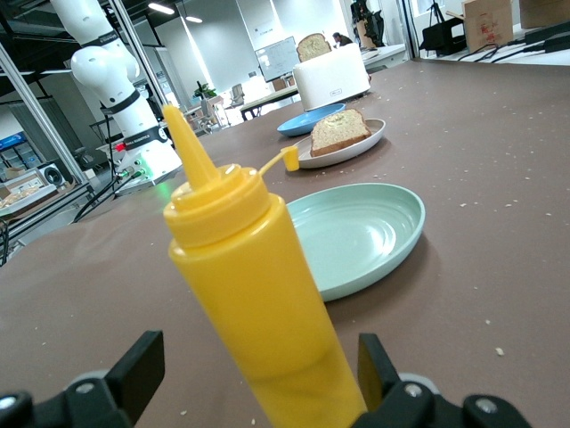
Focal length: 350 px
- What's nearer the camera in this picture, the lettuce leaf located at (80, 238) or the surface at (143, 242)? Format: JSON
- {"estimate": null}
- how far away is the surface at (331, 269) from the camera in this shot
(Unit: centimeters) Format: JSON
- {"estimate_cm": 31.2}
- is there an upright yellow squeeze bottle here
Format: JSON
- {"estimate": true}
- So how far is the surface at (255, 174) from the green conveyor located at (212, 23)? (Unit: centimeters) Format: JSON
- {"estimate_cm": null}
